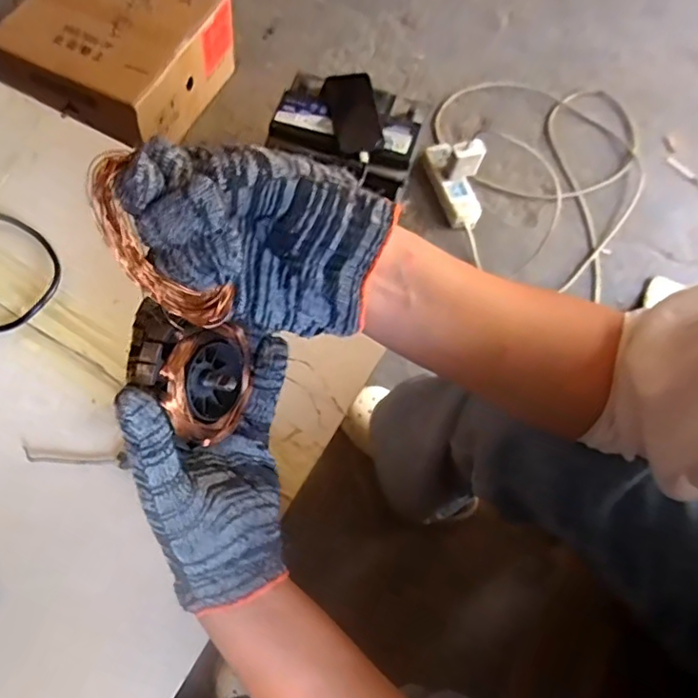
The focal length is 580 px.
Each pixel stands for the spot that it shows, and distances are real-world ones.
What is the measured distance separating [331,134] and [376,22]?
1.704 ft

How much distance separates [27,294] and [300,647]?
39.7 centimetres

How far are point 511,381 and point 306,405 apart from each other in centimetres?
17.5

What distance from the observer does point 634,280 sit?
44.24 inches

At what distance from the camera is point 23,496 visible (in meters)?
0.420

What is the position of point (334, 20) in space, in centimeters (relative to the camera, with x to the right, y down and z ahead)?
(-4.5, -67.7, 130.6)

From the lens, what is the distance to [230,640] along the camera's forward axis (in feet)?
0.948

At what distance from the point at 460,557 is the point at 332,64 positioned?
3.294 feet

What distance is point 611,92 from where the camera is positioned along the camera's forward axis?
4.189ft

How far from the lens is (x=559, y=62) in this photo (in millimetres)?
1277

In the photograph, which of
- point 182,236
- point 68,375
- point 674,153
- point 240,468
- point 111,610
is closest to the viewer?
point 182,236

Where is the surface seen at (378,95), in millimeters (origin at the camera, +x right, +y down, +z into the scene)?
(36, -403, 1012)

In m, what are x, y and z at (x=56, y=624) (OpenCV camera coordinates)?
(-0.220, 0.208, 0.390)

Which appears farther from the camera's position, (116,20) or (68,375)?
(116,20)

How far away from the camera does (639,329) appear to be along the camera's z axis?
1.217 ft

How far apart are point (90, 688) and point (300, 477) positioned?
8.68 inches

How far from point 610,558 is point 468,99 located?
1.016m

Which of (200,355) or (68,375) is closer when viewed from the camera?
(200,355)

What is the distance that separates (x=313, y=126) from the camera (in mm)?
967

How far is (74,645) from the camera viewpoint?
38.6cm

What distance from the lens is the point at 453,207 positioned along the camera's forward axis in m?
1.118

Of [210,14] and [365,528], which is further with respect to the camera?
[210,14]

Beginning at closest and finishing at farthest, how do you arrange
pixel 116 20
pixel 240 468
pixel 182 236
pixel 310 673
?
1. pixel 182 236
2. pixel 310 673
3. pixel 240 468
4. pixel 116 20
